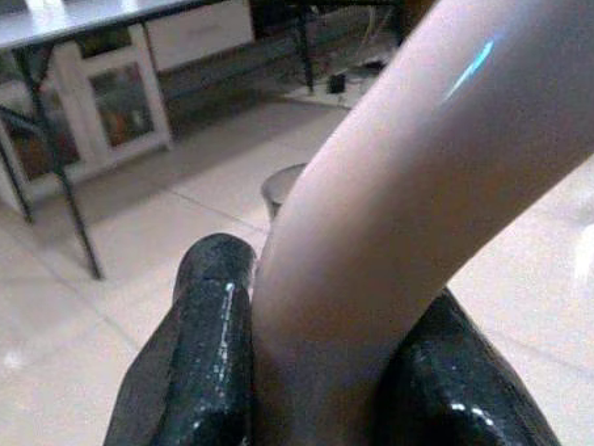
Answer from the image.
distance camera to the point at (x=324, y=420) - 70 mm.
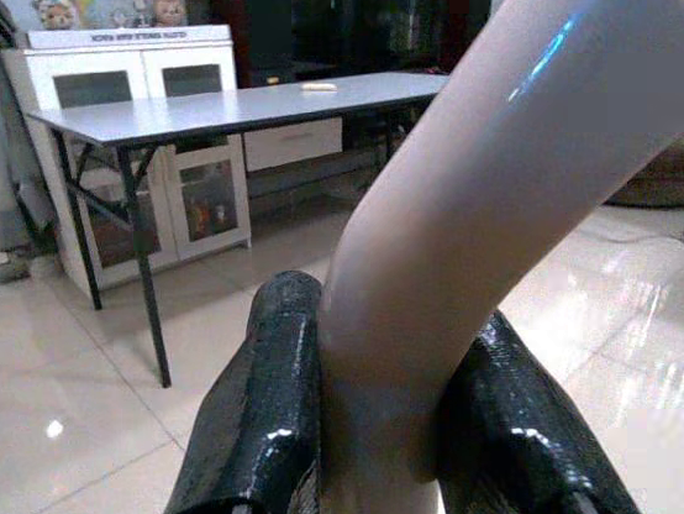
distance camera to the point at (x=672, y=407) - 1178 mm.
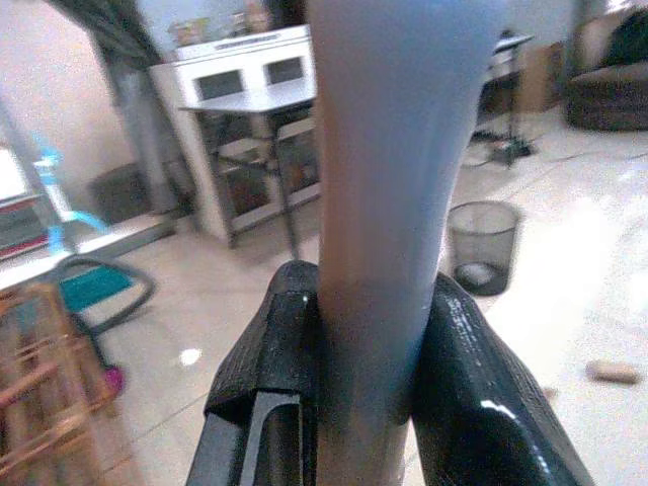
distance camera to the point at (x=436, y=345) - 70 mm.
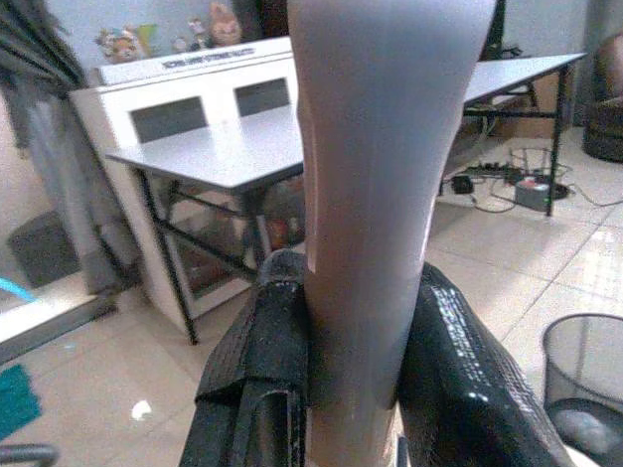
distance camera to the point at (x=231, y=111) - 1268 mm.
